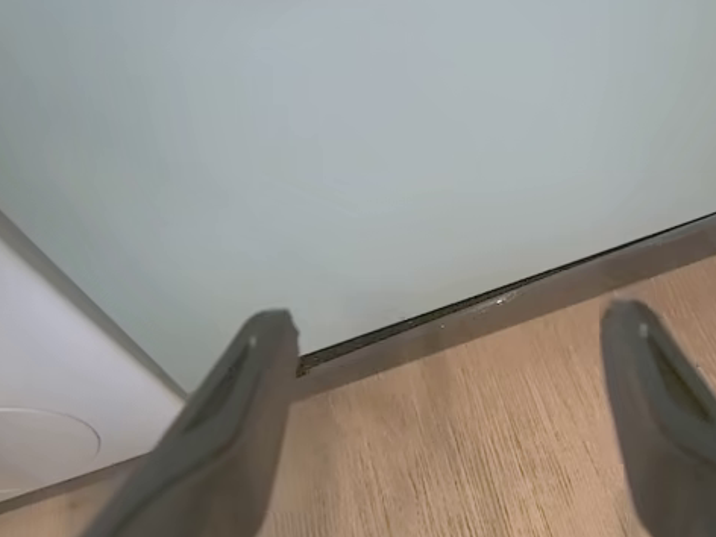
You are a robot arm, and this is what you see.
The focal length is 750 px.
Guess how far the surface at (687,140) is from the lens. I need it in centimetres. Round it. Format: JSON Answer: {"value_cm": 39}
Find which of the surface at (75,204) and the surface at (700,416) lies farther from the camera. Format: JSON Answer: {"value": "surface at (75,204)"}
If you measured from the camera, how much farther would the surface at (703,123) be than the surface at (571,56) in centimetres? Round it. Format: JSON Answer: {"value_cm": 5}
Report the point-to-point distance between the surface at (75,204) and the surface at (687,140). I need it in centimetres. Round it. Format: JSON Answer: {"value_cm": 31}
